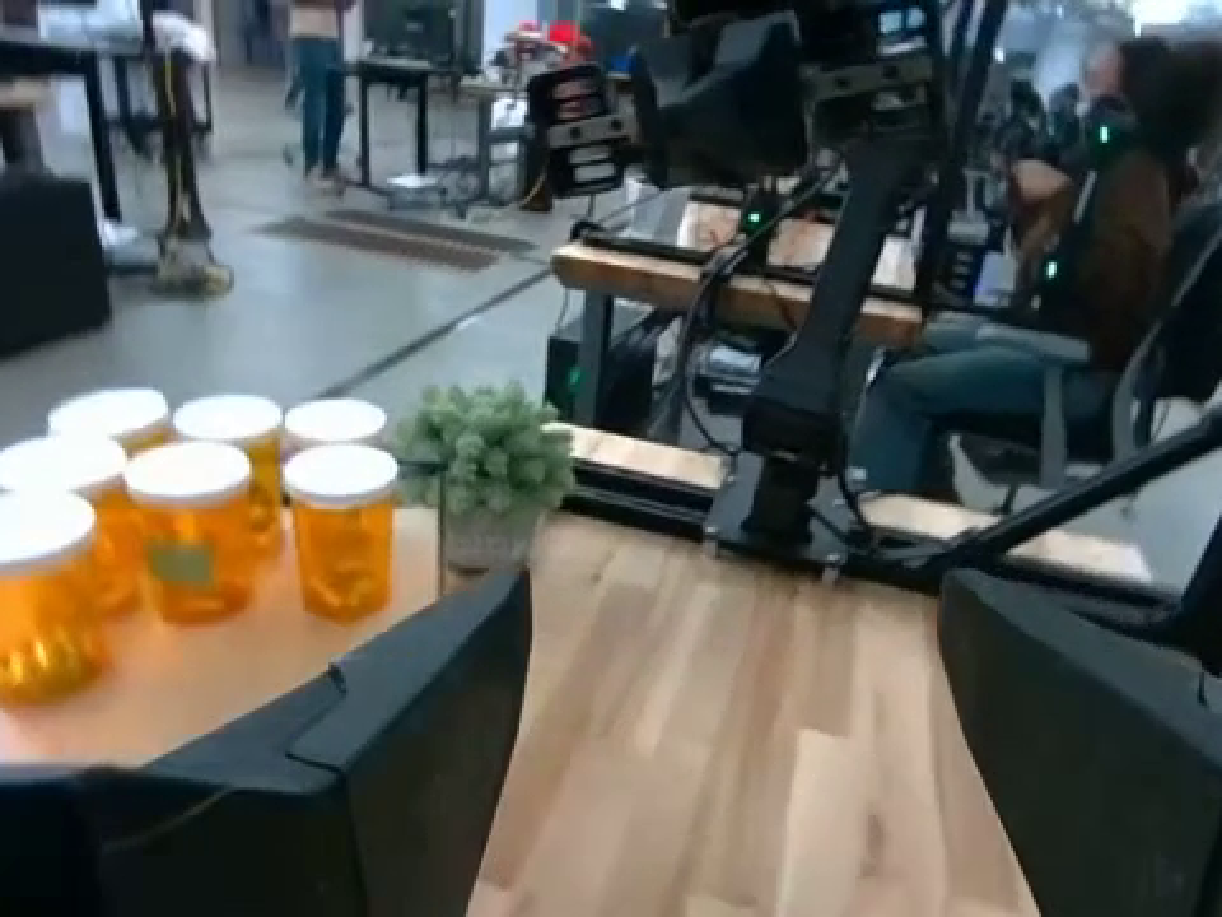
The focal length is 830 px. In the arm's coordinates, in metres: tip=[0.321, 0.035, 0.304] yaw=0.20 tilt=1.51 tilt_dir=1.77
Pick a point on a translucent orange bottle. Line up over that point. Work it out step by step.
Translucent orange bottle: pixel (14, 538)
Spot straight below the gripper: below the image
Error right in the image ~ -0.225 m
Error up in the image ~ 0.150 m
Image right, in the arm's axes = (cos(yaw), sin(yaw)) = (cos(0.20), sin(0.20)) = (0.980, 0.199)
Image up, in the arm's axes = (-sin(yaw), cos(yaw)) = (-0.199, 0.980)
Move = error right * image right + error up * image up = -0.225 * (0.980, 0.199) + 0.150 * (-0.199, 0.980) = (-0.250, 0.102) m
Target = tip + move = (0.321, 0.035) + (-0.250, 0.102) = (0.071, 0.137) m
Length of the move = sqrt((-0.250)**2 + 0.102**2) = 0.270 m
Lined up already (within 0.02 m)? 0.270 >= 0.02, so no
